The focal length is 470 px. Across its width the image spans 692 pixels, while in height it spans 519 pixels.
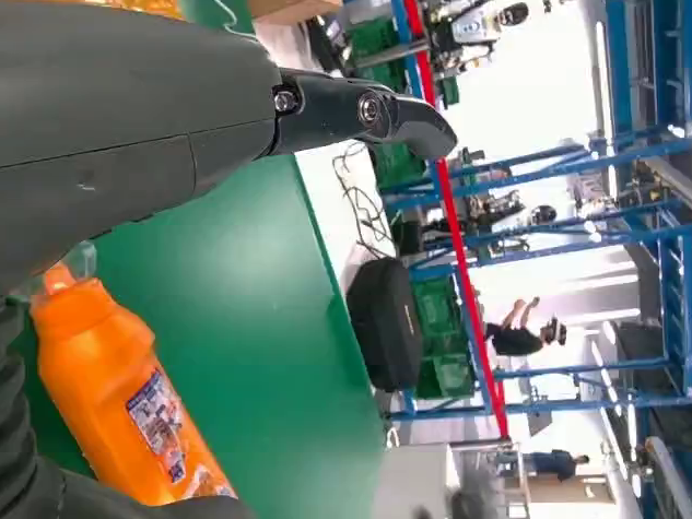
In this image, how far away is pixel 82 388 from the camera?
0.32m

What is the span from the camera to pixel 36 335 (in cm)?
35.1

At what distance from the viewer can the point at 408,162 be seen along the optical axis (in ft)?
8.56

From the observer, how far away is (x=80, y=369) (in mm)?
318

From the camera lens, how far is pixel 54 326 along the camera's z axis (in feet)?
1.04

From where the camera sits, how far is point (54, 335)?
0.32 m

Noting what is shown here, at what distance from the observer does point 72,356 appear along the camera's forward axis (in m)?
0.32

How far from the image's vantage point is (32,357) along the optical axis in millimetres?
345
